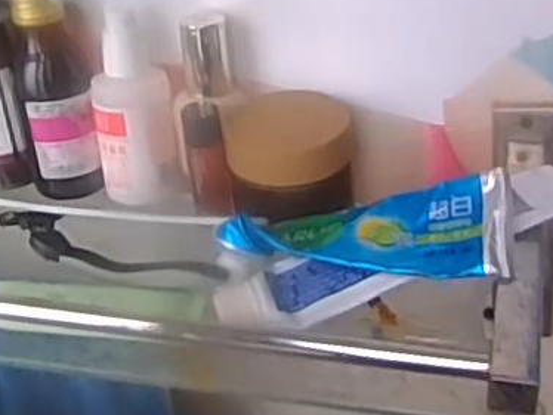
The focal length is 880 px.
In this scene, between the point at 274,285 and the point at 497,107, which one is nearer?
the point at 274,285

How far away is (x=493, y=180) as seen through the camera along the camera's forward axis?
411 millimetres

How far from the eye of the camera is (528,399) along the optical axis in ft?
1.135

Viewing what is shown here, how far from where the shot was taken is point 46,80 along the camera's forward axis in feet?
1.665

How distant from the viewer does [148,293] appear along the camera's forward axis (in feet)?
1.462

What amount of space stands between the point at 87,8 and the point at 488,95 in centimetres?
23.4

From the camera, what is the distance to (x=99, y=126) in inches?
20.10

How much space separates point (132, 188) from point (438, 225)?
19.0 centimetres

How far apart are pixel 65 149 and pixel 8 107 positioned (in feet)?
0.140

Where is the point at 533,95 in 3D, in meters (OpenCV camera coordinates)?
(0.139, -0.061, 0.473)

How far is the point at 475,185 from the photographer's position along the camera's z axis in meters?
0.416

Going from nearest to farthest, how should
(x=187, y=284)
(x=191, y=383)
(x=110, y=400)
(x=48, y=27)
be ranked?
(x=191, y=383) → (x=187, y=284) → (x=48, y=27) → (x=110, y=400)

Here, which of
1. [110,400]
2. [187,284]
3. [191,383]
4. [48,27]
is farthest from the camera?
[110,400]

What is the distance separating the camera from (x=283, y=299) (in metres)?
0.417

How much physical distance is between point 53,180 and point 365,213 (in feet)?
0.672

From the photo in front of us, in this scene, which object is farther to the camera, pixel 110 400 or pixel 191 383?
pixel 110 400

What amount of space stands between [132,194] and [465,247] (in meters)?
0.207

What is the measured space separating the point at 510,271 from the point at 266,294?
0.367 feet

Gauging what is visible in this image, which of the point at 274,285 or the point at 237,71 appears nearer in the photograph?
the point at 274,285

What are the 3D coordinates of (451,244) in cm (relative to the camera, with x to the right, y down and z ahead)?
(8.1, 1.7, 40.5)

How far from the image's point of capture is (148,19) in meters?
0.506

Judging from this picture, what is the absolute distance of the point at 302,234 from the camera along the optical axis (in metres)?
0.442

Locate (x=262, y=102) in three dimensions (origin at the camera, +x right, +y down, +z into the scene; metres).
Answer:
(-0.008, -0.059, 0.497)
